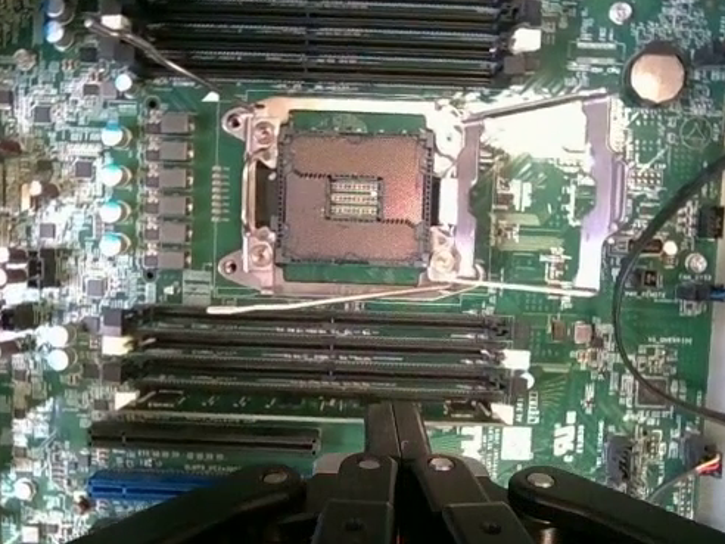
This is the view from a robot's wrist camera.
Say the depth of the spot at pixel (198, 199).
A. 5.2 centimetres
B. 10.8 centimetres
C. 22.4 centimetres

C

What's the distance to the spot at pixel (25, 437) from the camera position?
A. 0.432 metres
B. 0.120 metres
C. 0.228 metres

C

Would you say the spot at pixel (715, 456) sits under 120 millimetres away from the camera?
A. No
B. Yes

A

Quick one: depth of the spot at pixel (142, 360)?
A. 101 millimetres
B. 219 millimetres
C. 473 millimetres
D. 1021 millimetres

B

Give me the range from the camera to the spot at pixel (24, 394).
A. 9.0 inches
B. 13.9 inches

A

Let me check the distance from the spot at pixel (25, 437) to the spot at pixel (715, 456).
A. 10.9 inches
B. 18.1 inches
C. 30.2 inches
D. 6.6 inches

A

